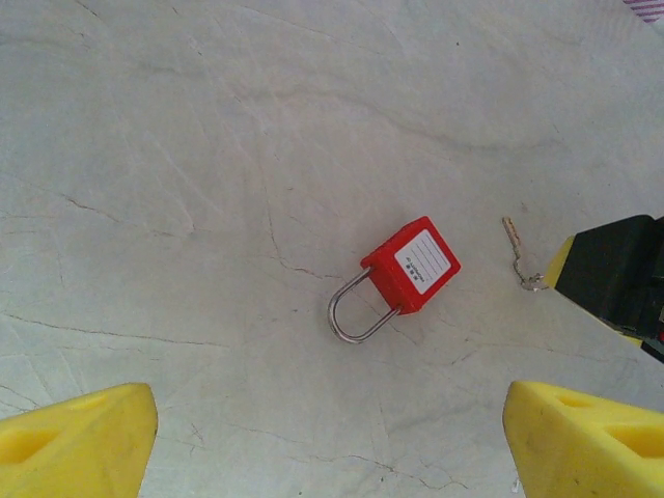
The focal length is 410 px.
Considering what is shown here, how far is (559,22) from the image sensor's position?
0.40 m

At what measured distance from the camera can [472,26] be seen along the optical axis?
1.109ft

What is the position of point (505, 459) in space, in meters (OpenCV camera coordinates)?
(0.108, 0.126, 0.243)

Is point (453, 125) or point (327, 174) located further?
point (453, 125)

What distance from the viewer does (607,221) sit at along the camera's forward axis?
0.35m

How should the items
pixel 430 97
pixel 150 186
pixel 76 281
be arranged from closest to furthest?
pixel 76 281, pixel 150 186, pixel 430 97

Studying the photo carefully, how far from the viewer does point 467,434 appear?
0.774 feet

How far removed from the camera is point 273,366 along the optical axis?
0.652 feet

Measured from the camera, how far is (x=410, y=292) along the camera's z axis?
8.63 inches

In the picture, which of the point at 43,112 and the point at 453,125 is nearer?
the point at 43,112

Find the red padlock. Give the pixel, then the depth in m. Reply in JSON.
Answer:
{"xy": [412, 265], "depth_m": 0.224}

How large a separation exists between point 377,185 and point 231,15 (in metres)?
0.13

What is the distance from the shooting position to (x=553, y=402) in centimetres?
7.7

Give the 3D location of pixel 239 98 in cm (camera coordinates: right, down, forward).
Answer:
(-4.9, -8.6, 22.8)

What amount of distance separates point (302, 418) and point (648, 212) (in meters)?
0.39

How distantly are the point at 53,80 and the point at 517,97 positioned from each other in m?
0.33

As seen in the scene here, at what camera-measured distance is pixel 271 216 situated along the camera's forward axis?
8.60 inches

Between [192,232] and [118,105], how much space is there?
7.3cm
